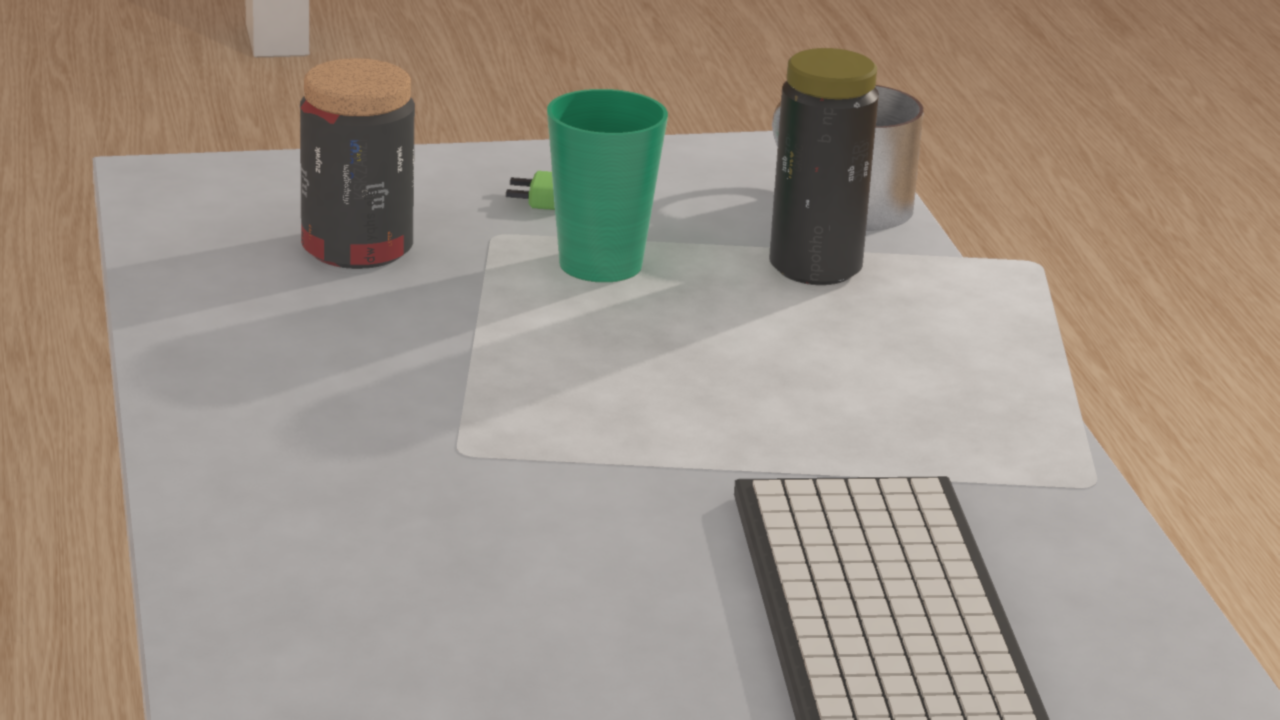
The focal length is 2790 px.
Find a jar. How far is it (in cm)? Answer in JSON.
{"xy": [824, 166], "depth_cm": 188.1}
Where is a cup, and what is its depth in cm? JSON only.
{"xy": [604, 179], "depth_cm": 187.1}
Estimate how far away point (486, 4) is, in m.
4.454
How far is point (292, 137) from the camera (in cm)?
393.2
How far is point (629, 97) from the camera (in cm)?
192.1
